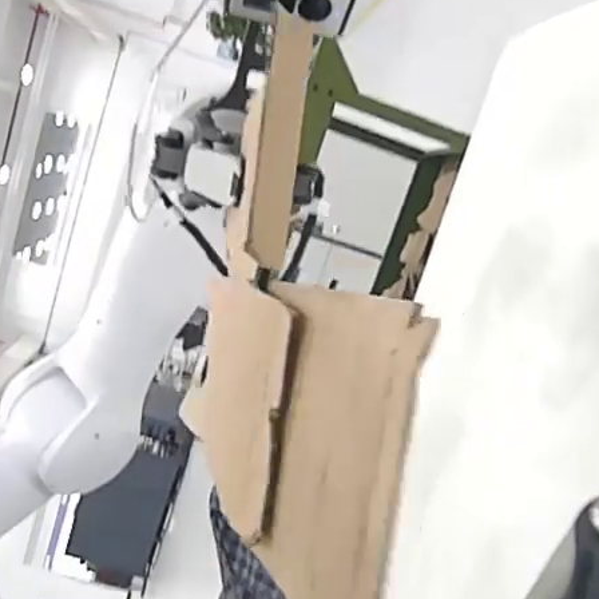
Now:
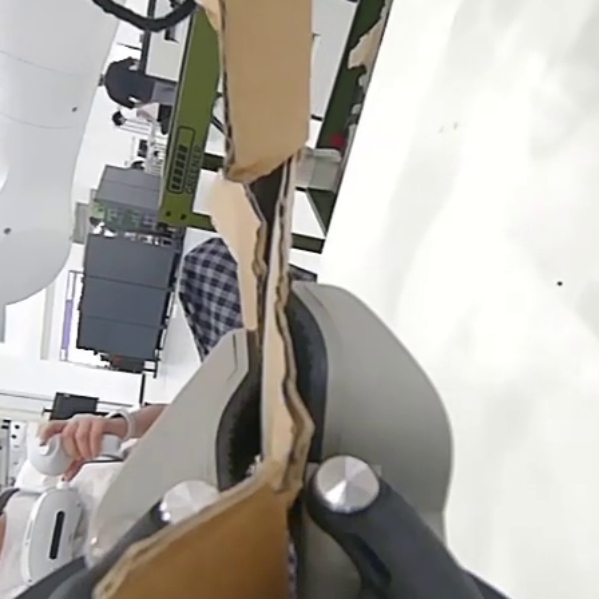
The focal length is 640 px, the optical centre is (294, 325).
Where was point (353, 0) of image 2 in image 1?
[378, 258]
